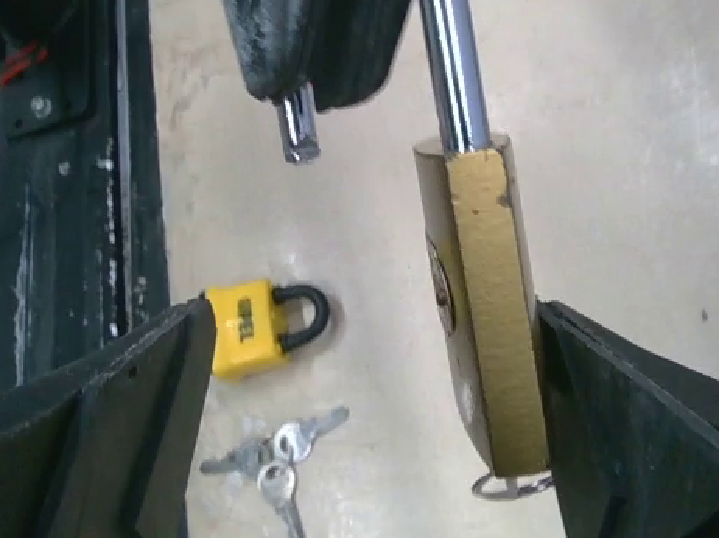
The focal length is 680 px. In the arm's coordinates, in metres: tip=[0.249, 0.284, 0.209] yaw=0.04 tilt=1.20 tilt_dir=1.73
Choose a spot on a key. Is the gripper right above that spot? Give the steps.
Key: pixel (276, 479)
Spot straight below the gripper: (489, 423)
Error right in the picture: about -0.108 m
Error up in the picture: about -0.023 m
Picture right, in the arm's axes = (cos(yaw), sin(yaw)) = (cos(0.04), sin(0.04)) = (0.999, 0.040)
Picture up, in the arm's axes = (-sin(yaw), cos(yaw)) = (-0.040, 0.999)
Move = error right * picture right + error up * picture up = -0.108 * (0.999, 0.040) + (-0.023) * (-0.040, 0.999) = (-0.107, -0.027) m
New position = tip + move = (0.249, 0.284) + (-0.107, -0.027) = (0.142, 0.257) m
Length of the move = sqrt((-0.107)^2 + (-0.027)^2) = 0.110 m
Lined up (within 0.02 m)? 0.110 >= 0.02, so no
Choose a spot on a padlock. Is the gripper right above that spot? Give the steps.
Padlock: pixel (257, 342)
Spot straight below the gripper: (489, 423)
Error right in the picture: about -0.110 m
Error up in the picture: about 0.039 m
Picture right, in the arm's axes = (cos(yaw), sin(yaw)) = (cos(0.04), sin(0.04)) = (0.999, 0.040)
Picture up, in the arm's axes = (-sin(yaw), cos(yaw)) = (-0.040, 0.999)
Move = error right * picture right + error up * picture up = -0.110 * (0.999, 0.040) + 0.039 * (-0.040, 0.999) = (-0.111, 0.035) m
New position = tip + move = (0.249, 0.284) + (-0.111, 0.035) = (0.138, 0.319) m
Length of the move = sqrt((-0.111)^2 + 0.035^2) = 0.116 m
Lined up (within 0.02 m)? 0.116 >= 0.02, so no
